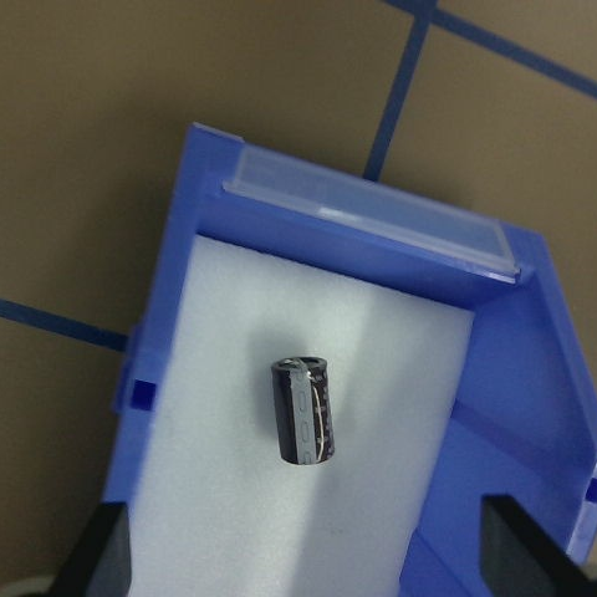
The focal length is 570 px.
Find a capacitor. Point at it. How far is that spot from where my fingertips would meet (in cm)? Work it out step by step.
Where the fingertips would meet: pixel (301, 510), depth ≈ 16.0 cm
Capacitor: pixel (302, 413), depth ≈ 30.0 cm
Forward = object depth − fingertip depth = 30.0 − 16.0 = 14.0 cm
Right of the fingertips ≈ 1.0 cm
Down from the fingertips ≈ 0.2 cm
Total distance = √(forward² + right² + down²) = √(14.0² + 1.0² + 0.2²) = 14.0 cm
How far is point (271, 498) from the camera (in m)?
0.328
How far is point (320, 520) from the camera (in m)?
0.335
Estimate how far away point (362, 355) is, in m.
0.326
